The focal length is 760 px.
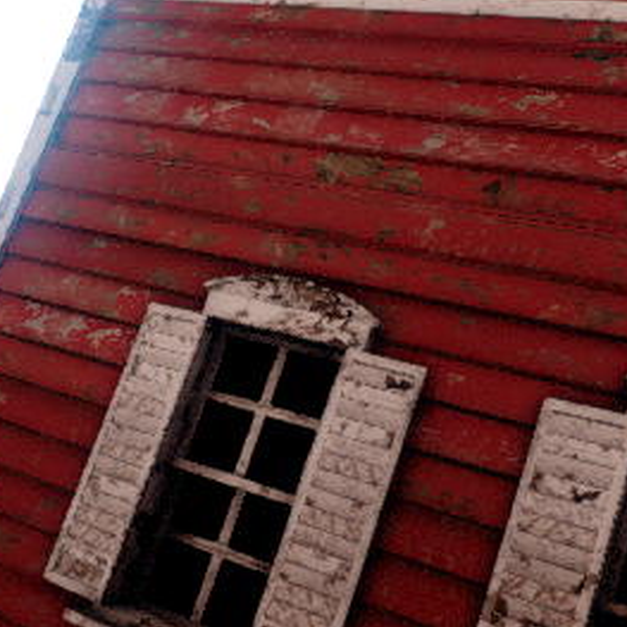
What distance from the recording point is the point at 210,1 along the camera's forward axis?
4514 millimetres

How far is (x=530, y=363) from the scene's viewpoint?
2973 millimetres

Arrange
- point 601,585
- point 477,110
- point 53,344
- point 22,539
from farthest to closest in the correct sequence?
1. point 53,344
2. point 22,539
3. point 477,110
4. point 601,585

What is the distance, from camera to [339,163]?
3.77m

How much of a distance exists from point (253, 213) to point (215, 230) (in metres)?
0.22

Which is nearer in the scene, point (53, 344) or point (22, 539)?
point (22, 539)

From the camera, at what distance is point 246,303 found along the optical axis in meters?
3.64

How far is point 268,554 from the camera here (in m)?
3.37

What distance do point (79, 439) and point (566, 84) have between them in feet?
9.18

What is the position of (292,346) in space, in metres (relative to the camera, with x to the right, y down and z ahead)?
(-0.07, 0.17, 3.53)

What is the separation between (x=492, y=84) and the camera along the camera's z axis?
354 cm

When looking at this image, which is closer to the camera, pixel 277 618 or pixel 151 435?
pixel 277 618

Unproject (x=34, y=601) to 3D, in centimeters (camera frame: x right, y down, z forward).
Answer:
(-127, 136, 364)

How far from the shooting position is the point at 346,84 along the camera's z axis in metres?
3.91

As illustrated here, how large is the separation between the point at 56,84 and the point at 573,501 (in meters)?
3.76

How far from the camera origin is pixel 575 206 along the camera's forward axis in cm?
315

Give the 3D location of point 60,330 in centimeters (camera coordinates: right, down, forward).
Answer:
(-126, 12, 416)

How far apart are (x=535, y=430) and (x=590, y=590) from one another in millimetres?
650

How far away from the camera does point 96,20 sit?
4.85m

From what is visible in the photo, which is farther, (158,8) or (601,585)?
(158,8)

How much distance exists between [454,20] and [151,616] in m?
3.08

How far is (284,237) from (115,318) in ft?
3.18

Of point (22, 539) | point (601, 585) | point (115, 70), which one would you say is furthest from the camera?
point (115, 70)
